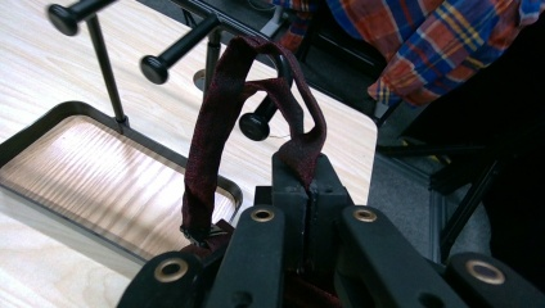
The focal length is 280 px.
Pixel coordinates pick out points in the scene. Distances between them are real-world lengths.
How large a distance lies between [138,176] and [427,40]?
833 millimetres

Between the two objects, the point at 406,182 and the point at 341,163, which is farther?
the point at 406,182

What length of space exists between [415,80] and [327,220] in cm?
92.7

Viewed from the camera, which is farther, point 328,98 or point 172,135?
point 328,98

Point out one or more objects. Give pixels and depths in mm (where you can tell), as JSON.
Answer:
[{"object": "black rack", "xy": [192, 39], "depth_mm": 129}, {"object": "dark red strap", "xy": [211, 121]}]

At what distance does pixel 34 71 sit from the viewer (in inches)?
12.29

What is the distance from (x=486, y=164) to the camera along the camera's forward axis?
1113mm

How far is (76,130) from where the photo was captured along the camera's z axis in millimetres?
279

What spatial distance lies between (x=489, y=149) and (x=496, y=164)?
2.69 inches

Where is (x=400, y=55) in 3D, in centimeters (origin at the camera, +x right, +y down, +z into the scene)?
(39.3, -30.0, 85.0)

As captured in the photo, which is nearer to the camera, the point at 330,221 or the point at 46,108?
the point at 330,221

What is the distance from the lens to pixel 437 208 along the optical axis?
1257 millimetres

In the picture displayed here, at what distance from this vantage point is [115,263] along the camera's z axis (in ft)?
0.773

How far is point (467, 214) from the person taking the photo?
3.650 feet

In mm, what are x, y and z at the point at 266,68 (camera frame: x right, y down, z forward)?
(-8, -132, 434)

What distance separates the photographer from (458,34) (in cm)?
74.0

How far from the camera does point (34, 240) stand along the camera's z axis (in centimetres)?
22.7

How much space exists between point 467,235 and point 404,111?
704 millimetres
